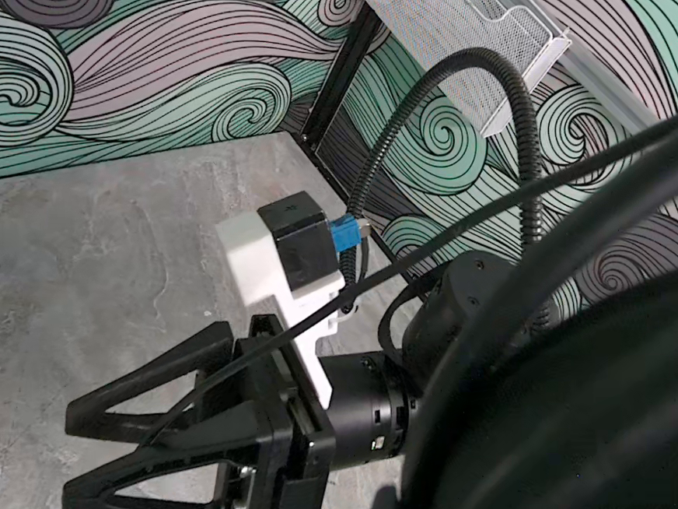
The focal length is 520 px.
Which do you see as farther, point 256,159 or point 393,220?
point 393,220

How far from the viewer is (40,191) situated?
686mm

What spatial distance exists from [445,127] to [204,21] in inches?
14.91

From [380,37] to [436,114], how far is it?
6.35 inches

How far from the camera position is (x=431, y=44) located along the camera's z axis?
27.05 inches

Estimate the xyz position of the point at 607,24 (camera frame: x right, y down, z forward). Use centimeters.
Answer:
(34.6, -27.6, 61.2)

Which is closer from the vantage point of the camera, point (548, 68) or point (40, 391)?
point (40, 391)

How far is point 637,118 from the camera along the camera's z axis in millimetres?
594

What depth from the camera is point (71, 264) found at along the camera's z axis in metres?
0.646

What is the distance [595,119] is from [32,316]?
27.31 inches

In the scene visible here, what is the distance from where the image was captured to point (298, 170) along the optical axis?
91.1cm

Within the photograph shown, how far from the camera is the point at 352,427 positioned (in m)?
0.294

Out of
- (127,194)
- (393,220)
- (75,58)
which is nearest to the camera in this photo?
(75,58)

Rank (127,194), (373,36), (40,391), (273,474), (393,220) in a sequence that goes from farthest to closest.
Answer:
(393,220), (373,36), (127,194), (40,391), (273,474)

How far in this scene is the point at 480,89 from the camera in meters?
0.659

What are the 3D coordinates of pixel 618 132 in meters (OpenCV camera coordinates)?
(0.369, -0.150, 0.636)

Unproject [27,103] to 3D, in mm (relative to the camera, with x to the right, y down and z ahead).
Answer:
(-353, -166, 650)

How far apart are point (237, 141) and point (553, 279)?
85.8cm

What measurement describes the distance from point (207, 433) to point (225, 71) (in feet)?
2.090

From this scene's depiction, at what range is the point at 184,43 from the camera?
27.92 inches

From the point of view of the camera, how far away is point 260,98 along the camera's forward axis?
87.6 centimetres

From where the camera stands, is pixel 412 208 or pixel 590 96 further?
pixel 412 208
